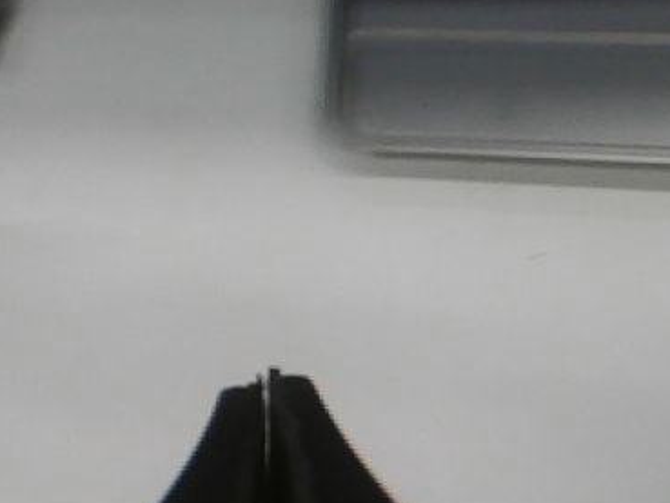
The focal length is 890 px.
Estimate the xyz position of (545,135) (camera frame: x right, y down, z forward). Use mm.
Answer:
(72, -40, 314)

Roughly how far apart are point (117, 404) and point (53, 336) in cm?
3.4

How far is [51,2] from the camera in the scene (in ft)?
1.156

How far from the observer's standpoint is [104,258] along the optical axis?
31.0 centimetres

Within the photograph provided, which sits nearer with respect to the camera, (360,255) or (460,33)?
(360,255)

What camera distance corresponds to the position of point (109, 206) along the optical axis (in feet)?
1.042

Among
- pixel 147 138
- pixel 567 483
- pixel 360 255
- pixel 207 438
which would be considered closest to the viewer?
pixel 207 438

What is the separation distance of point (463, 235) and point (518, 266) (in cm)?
2.0

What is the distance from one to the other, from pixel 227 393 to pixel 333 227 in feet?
0.661

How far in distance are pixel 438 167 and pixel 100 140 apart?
0.125 meters

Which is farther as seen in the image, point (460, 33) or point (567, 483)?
point (460, 33)

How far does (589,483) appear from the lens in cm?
27.5

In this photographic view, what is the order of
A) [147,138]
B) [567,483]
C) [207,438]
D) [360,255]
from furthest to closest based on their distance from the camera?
[147,138]
[360,255]
[567,483]
[207,438]

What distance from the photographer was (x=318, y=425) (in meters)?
0.100

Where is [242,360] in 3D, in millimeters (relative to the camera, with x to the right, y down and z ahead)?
(-30, 36, 294)

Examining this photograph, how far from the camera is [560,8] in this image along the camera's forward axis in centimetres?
33.1

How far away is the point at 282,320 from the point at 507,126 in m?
0.103

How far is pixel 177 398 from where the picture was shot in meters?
0.291

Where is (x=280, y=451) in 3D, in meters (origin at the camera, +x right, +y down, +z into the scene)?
(-0.006, 0.021, 0.095)

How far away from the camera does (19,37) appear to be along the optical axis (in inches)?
13.67

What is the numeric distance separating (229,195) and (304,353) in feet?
0.209

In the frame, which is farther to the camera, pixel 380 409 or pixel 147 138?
pixel 147 138

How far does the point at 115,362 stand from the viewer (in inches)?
11.68
